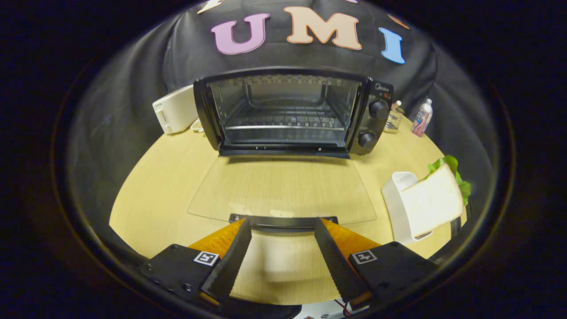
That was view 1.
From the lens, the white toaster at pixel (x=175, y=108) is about 334mm away.
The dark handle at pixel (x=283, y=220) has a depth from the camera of 165mm.
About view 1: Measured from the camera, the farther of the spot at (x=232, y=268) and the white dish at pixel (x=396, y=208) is the white dish at pixel (x=396, y=208).
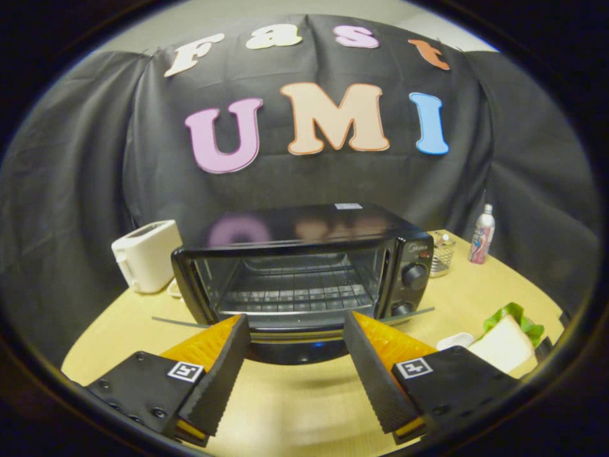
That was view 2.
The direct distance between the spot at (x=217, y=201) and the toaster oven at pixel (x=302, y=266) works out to 475mm.
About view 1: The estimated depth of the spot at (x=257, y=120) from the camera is 322mm.
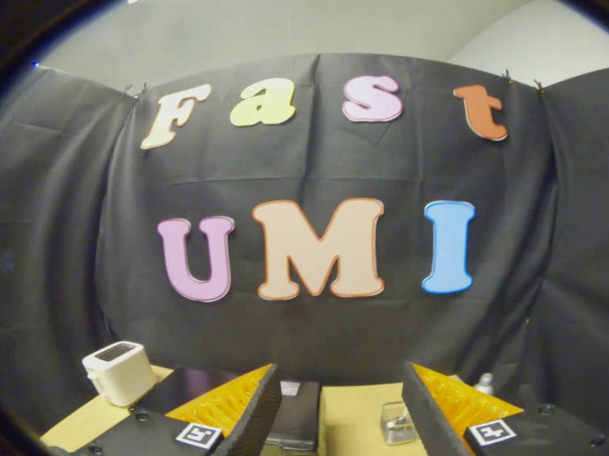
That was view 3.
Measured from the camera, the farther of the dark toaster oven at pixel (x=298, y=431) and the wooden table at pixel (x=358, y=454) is the wooden table.
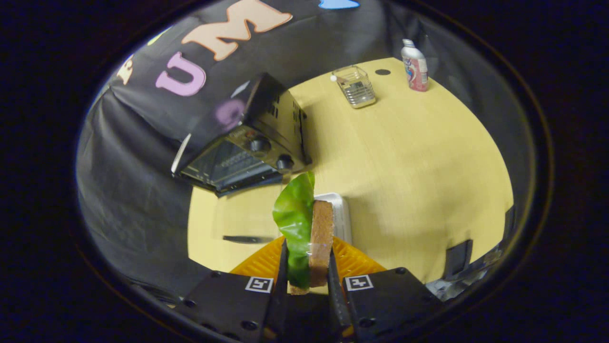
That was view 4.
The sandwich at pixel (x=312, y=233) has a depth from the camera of 105mm.
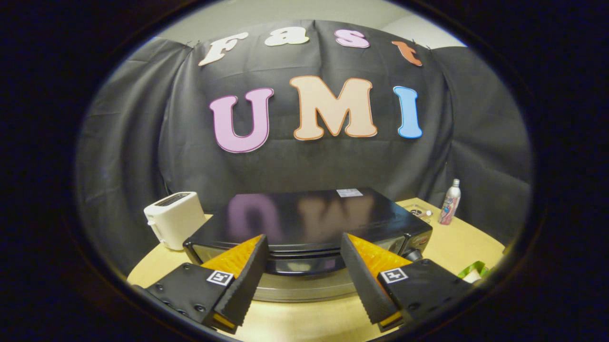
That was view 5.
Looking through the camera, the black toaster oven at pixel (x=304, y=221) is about 205mm away.
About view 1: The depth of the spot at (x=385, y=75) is 480mm.
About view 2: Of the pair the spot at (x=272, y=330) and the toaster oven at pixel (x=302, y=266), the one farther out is the toaster oven at pixel (x=302, y=266).
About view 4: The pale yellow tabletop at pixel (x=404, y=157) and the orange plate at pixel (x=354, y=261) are 262mm apart.
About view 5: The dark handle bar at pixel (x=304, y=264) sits 133mm from the camera.
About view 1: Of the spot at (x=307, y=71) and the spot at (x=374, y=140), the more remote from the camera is the spot at (x=374, y=140).
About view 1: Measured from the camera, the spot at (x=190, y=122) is 425mm away.
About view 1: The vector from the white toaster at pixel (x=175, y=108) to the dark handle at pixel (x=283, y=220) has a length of 494mm.
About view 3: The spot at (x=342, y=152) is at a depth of 755mm.
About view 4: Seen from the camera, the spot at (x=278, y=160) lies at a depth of 300mm.
